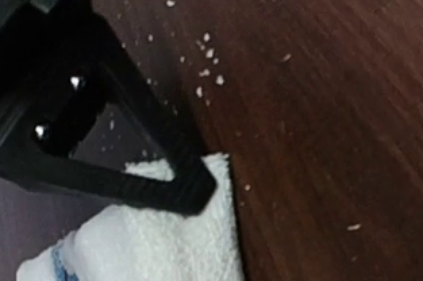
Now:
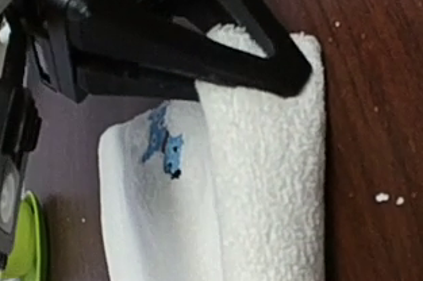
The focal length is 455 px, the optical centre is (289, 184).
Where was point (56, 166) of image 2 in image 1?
out of view
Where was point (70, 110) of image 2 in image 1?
[0, 218]
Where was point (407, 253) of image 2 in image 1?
out of view
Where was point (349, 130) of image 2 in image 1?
out of view
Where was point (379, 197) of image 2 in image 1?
out of view
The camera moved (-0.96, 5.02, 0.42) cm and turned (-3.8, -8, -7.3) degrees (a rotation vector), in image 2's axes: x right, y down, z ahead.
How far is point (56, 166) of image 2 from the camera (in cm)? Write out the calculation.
Same point in image 1: out of view, so can't triangulate
Depth ≈ 45.9 cm
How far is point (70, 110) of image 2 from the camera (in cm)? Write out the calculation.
Same point in image 1: (0, 218)
Lens distortion: too large to triangulate
Depth ≈ 43.3 cm
